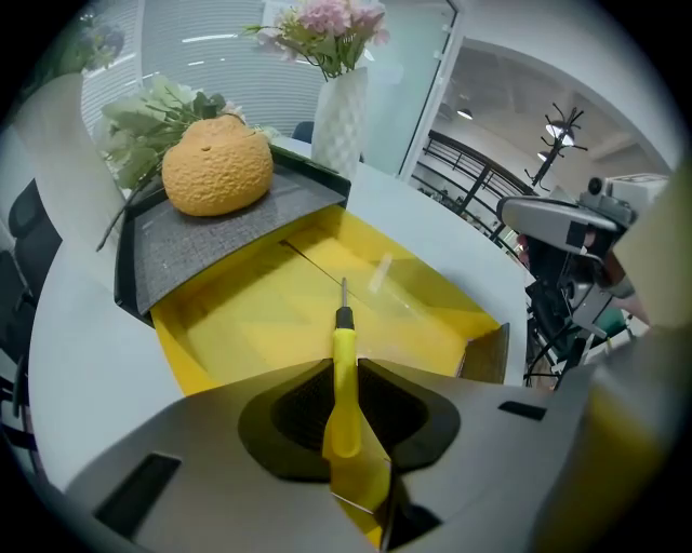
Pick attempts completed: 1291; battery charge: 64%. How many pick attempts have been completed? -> A total of 1291 pick attempts have been completed.
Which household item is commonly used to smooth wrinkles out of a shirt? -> A clothes iron
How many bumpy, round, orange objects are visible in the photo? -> Only one
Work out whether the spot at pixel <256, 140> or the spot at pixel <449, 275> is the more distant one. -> That would be the spot at pixel <449, 275>.
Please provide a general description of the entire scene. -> A gripper holds a yellow screwdriver above an open box with a yellow interior on a white table. A bumpy orange fruit-like object rests on a dark grey surface at the back of the box, with flowers and a white vase behind it. Another device is visible on the right, in a bright indoor space with glass partitions.
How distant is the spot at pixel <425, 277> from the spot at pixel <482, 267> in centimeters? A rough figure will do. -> That's roughly 20 centimeters.
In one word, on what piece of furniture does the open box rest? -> Table
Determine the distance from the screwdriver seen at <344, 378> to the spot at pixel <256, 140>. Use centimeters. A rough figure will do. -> It's about 19 centimeters.
